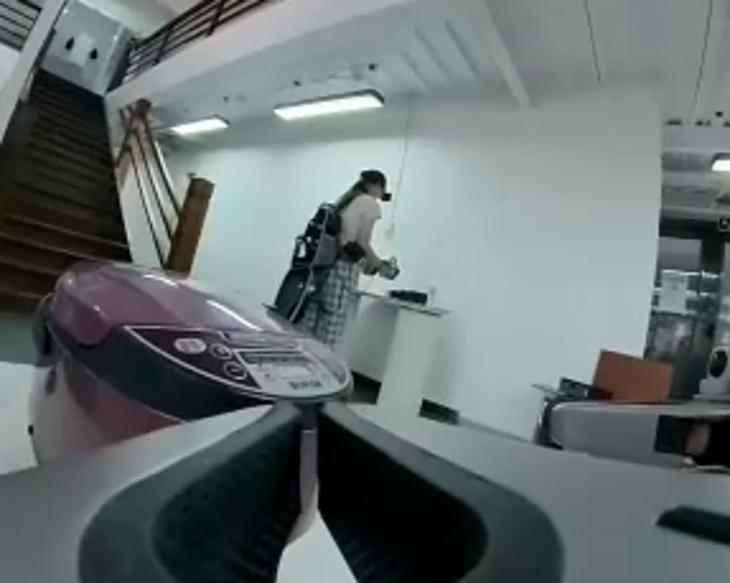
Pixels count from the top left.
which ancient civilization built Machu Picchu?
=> The Inca
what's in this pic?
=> A wrist-camera view of a purple rice cooker-like appliance in a white-walled room, with a person wearing a backpack standing behind it.
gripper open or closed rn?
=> The gripper looks closed, with the two fingertips meeting or nearly meeting.
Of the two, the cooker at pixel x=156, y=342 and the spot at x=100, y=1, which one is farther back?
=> The spot at x=100, y=1
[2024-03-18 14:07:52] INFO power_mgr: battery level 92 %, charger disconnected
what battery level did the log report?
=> 92 %
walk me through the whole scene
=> It's an indoor space with white walls, ceiling lights and a dark staircase on the left. A purple and dark grey appliance with a control panel sits just beyond the gripper. Further back, a person in a cap and checked bottoms stands by a narrow white stand, holding something.
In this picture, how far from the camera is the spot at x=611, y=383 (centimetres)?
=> Approx. 219 cm
